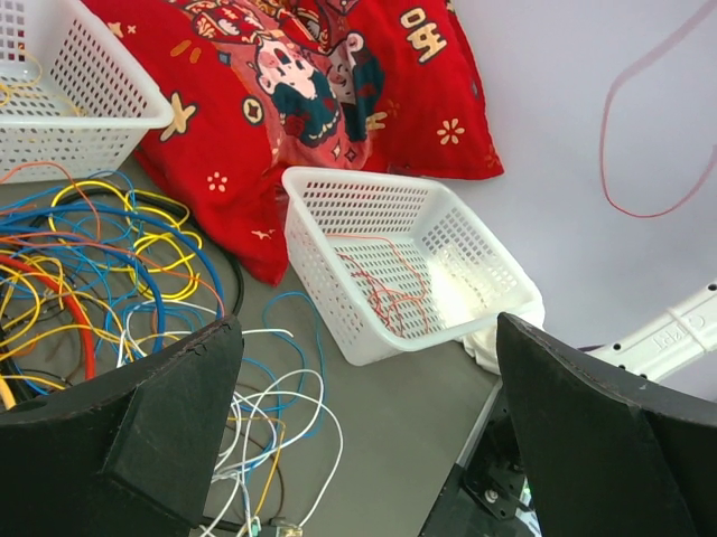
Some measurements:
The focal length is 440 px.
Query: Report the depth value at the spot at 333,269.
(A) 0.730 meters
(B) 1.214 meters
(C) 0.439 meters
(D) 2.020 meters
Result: C
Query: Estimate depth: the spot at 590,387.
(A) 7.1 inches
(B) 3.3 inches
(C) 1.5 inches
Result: B
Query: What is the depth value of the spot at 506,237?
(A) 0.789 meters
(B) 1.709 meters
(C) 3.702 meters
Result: A
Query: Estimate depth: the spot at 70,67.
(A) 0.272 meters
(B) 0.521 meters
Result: B
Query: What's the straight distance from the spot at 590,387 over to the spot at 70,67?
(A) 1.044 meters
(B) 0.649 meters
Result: B
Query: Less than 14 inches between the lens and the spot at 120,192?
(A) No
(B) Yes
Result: A
